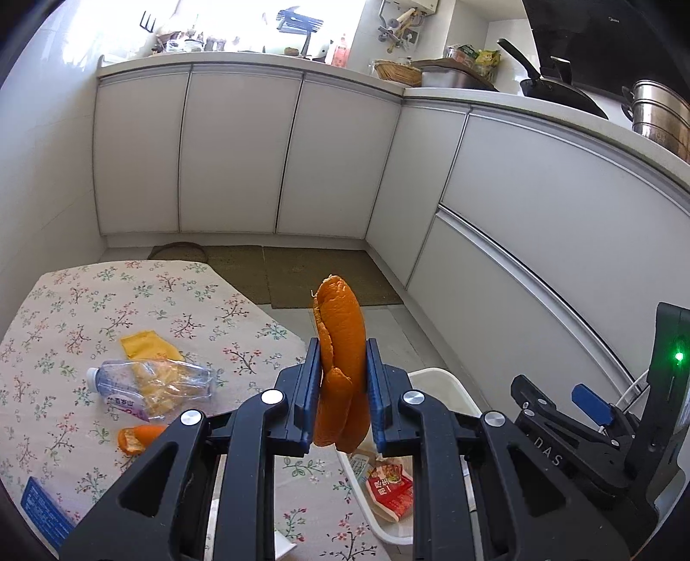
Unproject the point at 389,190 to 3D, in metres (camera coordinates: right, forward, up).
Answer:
(0.178, 1.009, 0.364)

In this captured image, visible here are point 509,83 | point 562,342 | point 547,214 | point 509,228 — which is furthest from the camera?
point 509,83

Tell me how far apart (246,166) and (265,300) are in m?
0.488

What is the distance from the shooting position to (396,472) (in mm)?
433

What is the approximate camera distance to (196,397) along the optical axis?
0.781ft

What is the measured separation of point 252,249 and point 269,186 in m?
0.282

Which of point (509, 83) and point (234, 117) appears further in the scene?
point (509, 83)

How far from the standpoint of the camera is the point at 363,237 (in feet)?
3.973

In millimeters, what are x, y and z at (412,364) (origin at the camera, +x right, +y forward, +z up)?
(206, 758, -245)

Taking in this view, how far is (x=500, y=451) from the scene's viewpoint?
0.051 metres

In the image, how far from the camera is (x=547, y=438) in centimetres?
9.1

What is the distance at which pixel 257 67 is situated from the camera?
0.647 metres

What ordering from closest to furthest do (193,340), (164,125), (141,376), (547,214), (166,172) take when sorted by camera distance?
(141,376) → (193,340) → (547,214) → (164,125) → (166,172)

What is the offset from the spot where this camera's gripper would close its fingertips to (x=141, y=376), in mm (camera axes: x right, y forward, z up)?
(-244, 106, -78)

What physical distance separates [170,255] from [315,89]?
838 millimetres

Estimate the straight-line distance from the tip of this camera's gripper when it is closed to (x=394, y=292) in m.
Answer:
0.944

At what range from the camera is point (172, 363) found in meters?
0.260

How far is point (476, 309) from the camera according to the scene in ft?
2.033

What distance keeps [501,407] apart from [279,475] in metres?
0.544

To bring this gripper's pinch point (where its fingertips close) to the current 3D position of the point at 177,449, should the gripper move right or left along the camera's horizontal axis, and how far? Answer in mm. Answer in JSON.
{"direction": "left", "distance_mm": 45}

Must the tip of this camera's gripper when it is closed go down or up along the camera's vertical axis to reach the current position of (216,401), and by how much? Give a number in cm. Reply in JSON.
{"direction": "down", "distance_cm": 11.0}

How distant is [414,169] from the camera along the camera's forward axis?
0.849m

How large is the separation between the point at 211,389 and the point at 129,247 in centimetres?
102.7

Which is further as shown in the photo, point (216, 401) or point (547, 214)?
point (547, 214)

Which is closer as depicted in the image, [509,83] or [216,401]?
[216,401]

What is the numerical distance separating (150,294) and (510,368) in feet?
2.464

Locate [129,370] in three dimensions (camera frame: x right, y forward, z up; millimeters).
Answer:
(-267, 237, -109)
